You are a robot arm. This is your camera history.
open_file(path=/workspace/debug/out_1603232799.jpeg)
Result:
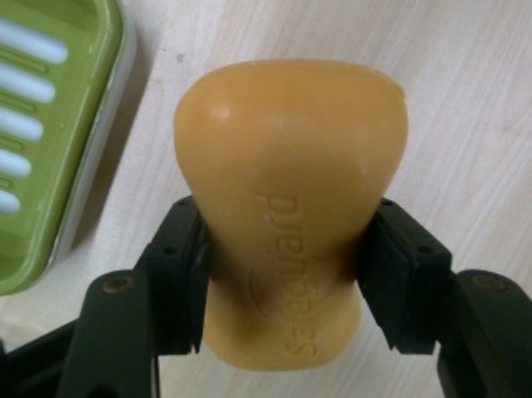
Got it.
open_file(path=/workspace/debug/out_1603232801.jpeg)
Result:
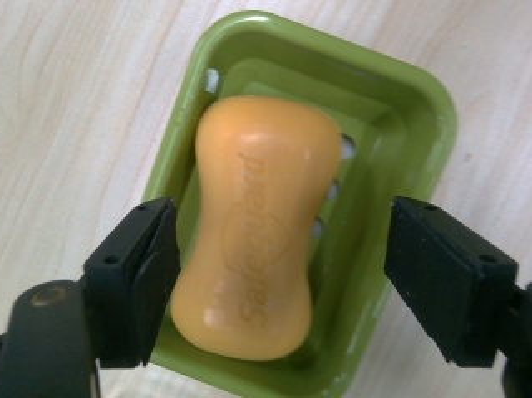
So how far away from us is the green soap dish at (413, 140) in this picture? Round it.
~0.14 m
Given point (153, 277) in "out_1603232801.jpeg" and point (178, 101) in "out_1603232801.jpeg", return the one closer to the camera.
Point (153, 277) in "out_1603232801.jpeg"
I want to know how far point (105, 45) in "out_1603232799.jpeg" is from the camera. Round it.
~0.12 m
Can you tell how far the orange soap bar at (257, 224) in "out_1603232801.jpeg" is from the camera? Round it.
~0.12 m
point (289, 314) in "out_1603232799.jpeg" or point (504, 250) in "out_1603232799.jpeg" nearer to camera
Point (289, 314) in "out_1603232799.jpeg"
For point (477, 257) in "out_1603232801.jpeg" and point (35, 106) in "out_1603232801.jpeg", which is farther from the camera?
Point (35, 106) in "out_1603232801.jpeg"
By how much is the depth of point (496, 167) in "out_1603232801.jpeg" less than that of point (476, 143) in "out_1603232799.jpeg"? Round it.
0.03 m
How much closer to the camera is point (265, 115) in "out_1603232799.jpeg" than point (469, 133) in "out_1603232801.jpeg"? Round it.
0.09 m
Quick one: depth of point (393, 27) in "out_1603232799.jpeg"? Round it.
~0.17 m
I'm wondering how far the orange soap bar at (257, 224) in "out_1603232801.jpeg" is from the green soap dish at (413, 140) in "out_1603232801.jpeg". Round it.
~0.07 m
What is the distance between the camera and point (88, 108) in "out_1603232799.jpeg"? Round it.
~0.13 m
